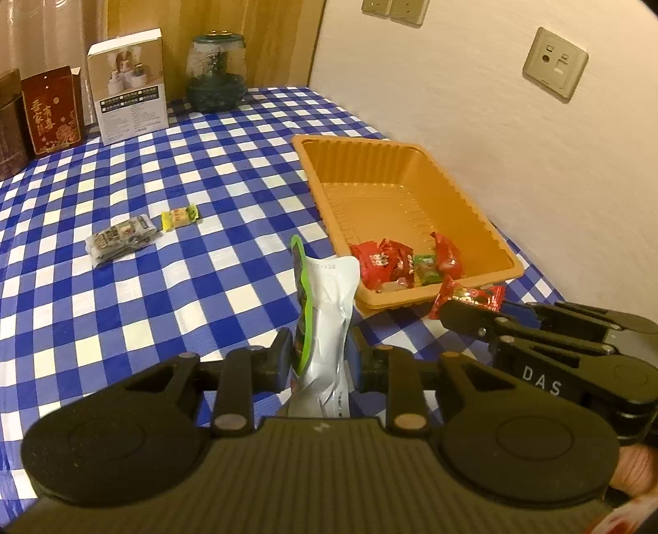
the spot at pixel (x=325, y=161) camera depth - 414 millimeters.
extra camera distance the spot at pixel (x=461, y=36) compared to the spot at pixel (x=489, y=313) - 217 millimeters.
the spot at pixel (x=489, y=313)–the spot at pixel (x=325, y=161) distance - 324 millimeters.
